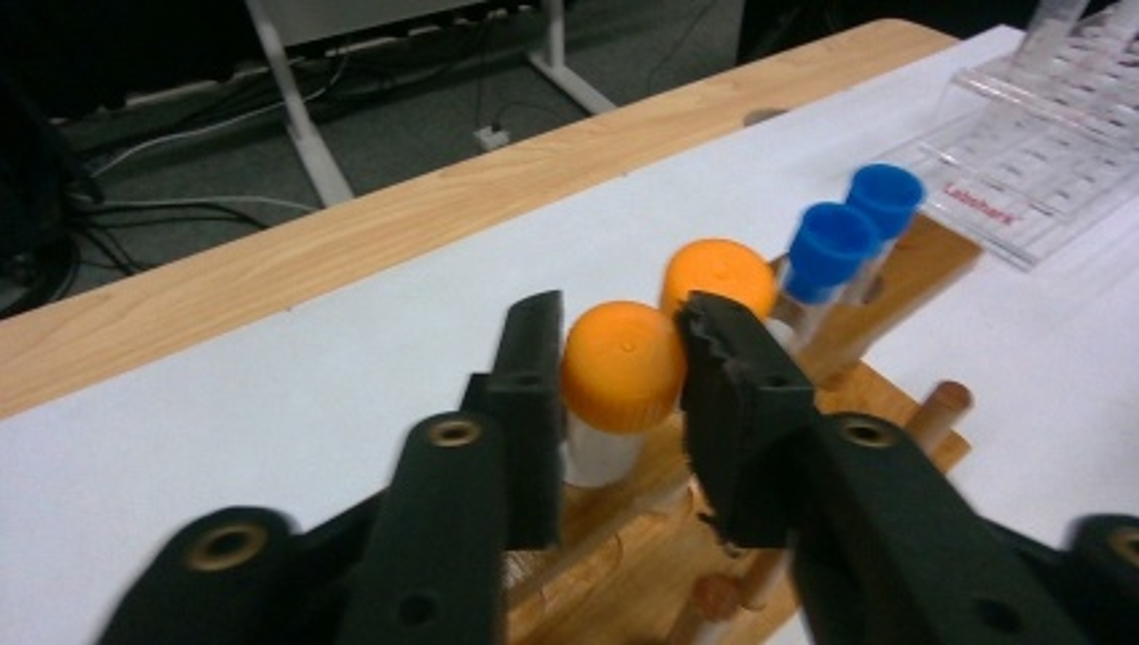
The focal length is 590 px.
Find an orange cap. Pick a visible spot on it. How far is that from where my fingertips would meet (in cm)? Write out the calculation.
Where the fingertips would meet: at (619, 362), depth ≈ 11.4 cm
Orange cap: at (621, 361), depth ≈ 8.4 cm
Ahead = object depth - fingertip depth = 8.4 - 11.4 = -3.0 cm
Right of the fingertips ≈ -0.2 cm
Down from the fingertips ≈ -0.2 cm
Straight-line distance = sqrt(ahead^2 + right^2 + down^2) = sqrt((-3.0)^2 + (-0.2)^2 + (-0.2)^2) = 3.0 cm
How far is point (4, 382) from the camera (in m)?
0.276
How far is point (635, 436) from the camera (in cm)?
9.5
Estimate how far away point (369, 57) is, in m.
1.874
